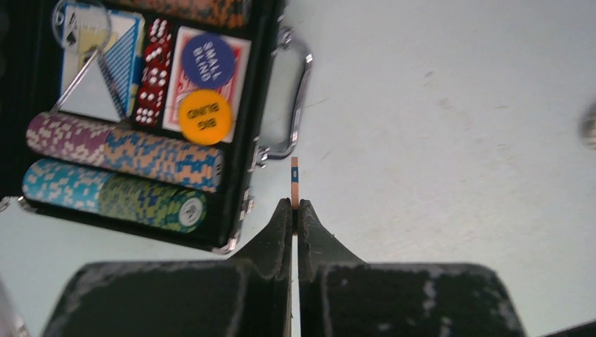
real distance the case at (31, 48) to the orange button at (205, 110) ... 15 cm
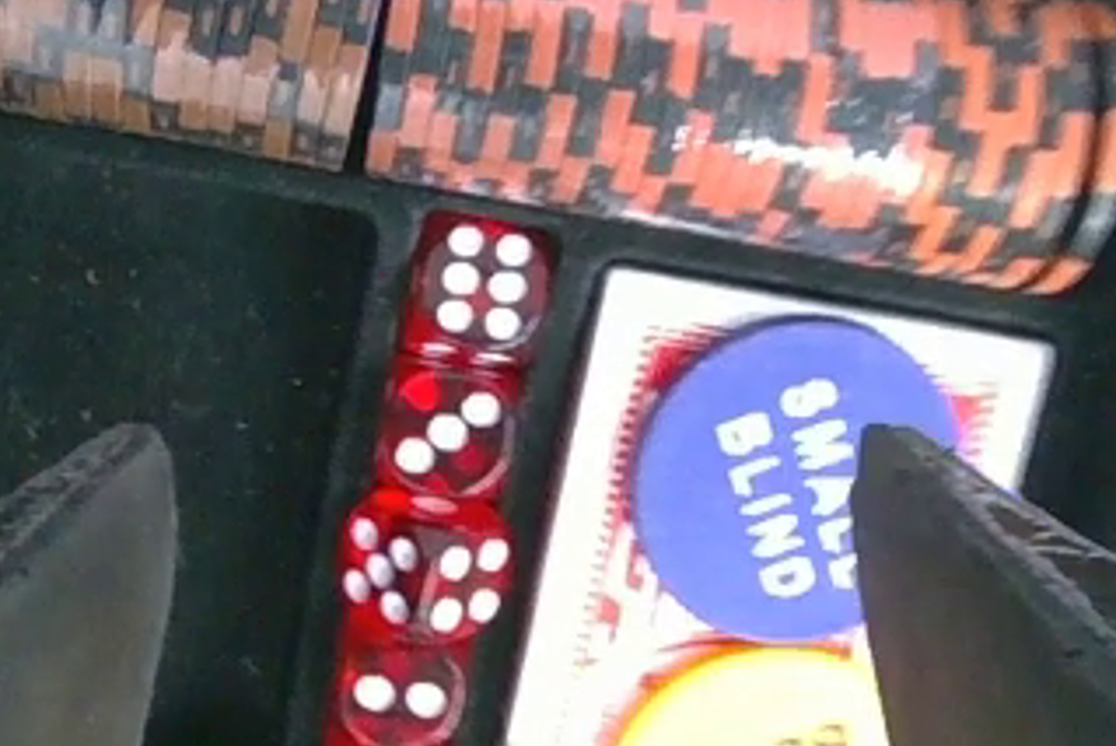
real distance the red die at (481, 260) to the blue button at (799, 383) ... 5 cm
